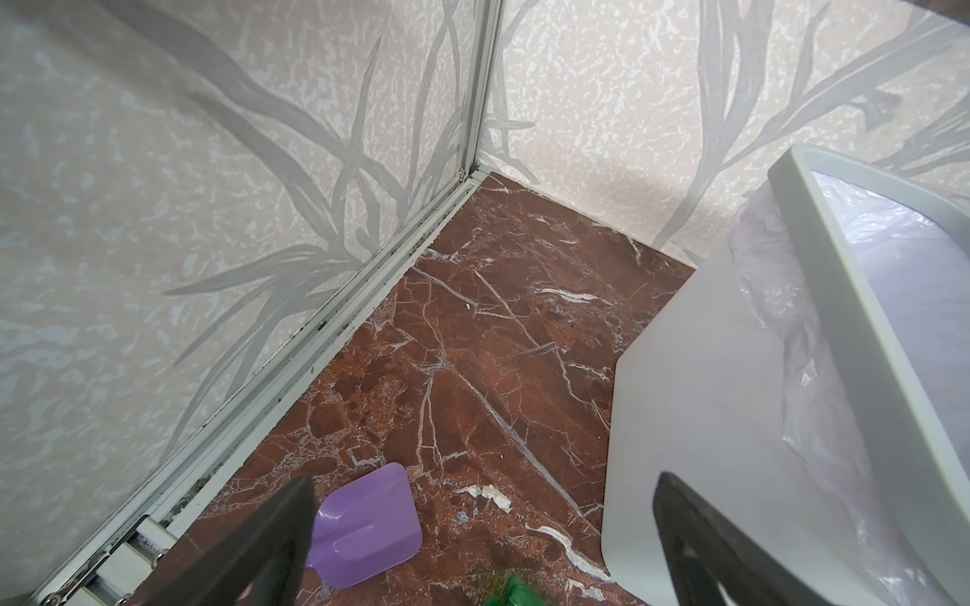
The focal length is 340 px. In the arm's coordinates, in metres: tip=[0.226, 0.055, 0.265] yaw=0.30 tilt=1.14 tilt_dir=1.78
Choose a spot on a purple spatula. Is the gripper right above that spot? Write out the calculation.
Purple spatula: pixel (365, 524)
Going straight down, the gripper lands at: (420, 559)
Error right in the image: about -0.050 m
Error up in the image: about 0.023 m
Image right, in the arm's axes = (cos(yaw), sin(yaw)) = (cos(0.30), sin(0.30)) = (0.955, 0.296)
Image up, in the arm's axes = (-sin(yaw), cos(yaw)) = (-0.296, 0.955)
Move = error right * image right + error up * image up = -0.050 * (0.955, 0.296) + 0.023 * (-0.296, 0.955) = (-0.055, 0.007) m
Target = tip + move = (0.226, 0.055) + (-0.055, 0.007) = (0.171, 0.062) m
Distance to move = sqrt((-0.055)^2 + 0.007^2) = 0.055 m
Lined up (within 0.02 m)? 0.055 >= 0.02, so no
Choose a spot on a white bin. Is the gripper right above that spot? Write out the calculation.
White bin: pixel (698, 371)
Going straight down, the gripper lands at: (420, 559)
Error right in the image: about 0.192 m
Error up in the image: about 0.104 m
Image right, in the arm's axes = (cos(yaw), sin(yaw)) = (cos(0.30), sin(0.30)) = (0.955, 0.296)
Image up, in the arm's axes = (-sin(yaw), cos(yaw)) = (-0.296, 0.955)
Move = error right * image right + error up * image up = 0.192 * (0.955, 0.296) + 0.104 * (-0.296, 0.955) = (0.153, 0.156) m
Target = tip + move = (0.226, 0.055) + (0.153, 0.156) = (0.379, 0.211) m
Distance to move = sqrt(0.153^2 + 0.156^2) = 0.219 m
Lined up (within 0.02 m)? 0.219 >= 0.02, so no
